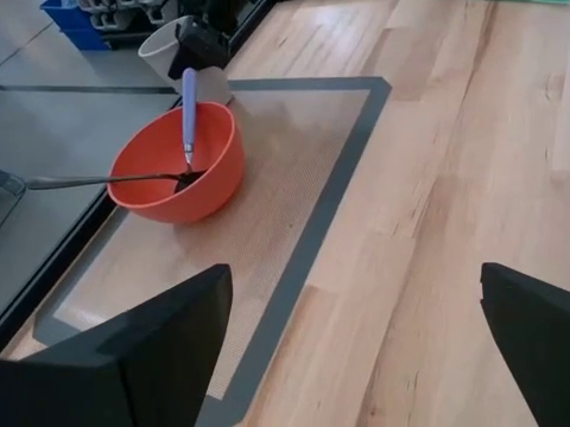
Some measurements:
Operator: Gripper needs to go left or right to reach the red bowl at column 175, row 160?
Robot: Left, that's it.
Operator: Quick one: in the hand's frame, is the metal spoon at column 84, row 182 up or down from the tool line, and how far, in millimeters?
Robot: Move 44 mm down.
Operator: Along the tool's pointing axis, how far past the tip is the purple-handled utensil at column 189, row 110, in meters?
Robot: Around 0.345 m to go.
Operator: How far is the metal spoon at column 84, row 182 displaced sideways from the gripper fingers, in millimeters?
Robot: Maybe 256 mm to the left.
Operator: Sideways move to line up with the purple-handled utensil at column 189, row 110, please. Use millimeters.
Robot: From here, 162 mm to the left.
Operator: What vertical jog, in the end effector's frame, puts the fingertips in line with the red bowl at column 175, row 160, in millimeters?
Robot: It's 38 mm down in the gripper's frame.
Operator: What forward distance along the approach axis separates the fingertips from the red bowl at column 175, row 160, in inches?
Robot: I'd say 14.1 in.
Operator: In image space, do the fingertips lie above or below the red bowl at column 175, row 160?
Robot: The fingertips appear below the red bowl at column 175, row 160 in the shot.
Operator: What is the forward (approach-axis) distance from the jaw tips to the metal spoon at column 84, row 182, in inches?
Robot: 11.0 in from the fingertips.
